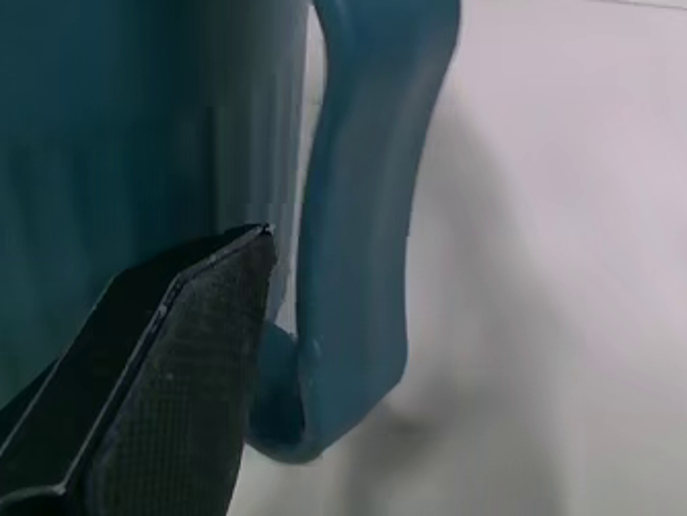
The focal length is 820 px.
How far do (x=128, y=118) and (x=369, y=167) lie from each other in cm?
2.6

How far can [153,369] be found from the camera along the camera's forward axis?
0.070 m

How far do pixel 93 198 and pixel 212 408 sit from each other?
2.9 centimetres

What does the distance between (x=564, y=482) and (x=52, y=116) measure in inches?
3.76

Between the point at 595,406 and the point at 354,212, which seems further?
the point at 595,406

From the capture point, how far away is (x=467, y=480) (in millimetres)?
131

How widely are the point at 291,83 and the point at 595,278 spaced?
0.086 m

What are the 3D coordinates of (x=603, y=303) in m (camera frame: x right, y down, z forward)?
(0.053, 0.009, 0.161)

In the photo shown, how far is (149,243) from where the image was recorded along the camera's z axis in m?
0.102

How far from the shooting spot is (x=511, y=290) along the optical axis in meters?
0.161

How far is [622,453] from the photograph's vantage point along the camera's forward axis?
13.6 centimetres

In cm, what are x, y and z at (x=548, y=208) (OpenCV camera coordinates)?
(4.7, -1.1, 18.1)

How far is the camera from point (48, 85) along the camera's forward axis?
0.272ft

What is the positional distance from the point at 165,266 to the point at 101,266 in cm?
2.1

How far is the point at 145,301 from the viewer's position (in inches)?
3.03

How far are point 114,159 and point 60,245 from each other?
0.045 feet

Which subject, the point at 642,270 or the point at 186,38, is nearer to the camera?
the point at 186,38

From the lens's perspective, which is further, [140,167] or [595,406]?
[595,406]

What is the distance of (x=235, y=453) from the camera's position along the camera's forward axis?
0.089 meters

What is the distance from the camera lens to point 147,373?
2.71 inches

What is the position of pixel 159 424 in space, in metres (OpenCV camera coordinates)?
(-0.015, 0.014, 0.071)
